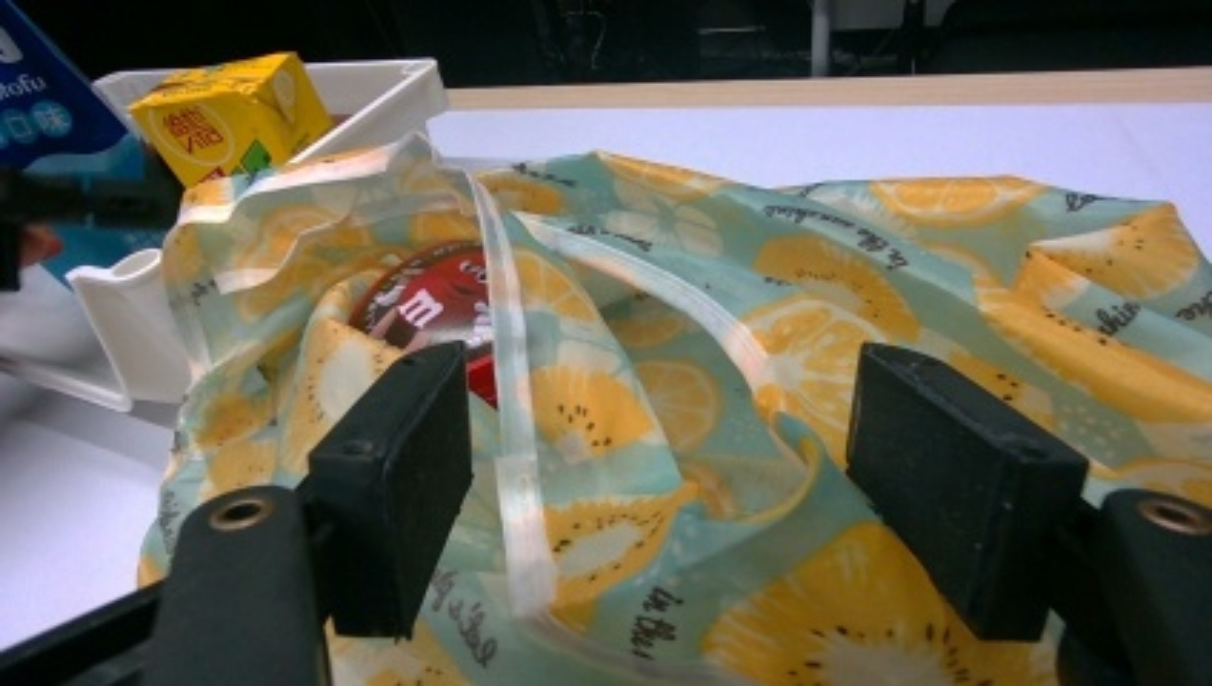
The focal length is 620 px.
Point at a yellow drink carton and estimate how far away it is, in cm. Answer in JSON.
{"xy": [230, 115], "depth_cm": 26.1}
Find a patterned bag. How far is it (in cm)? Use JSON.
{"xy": [676, 550], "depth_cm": 8.2}
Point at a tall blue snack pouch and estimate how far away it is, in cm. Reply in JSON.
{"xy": [70, 138], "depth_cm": 30.6}
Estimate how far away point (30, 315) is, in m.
0.368
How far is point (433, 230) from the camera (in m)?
0.189
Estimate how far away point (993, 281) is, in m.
0.138
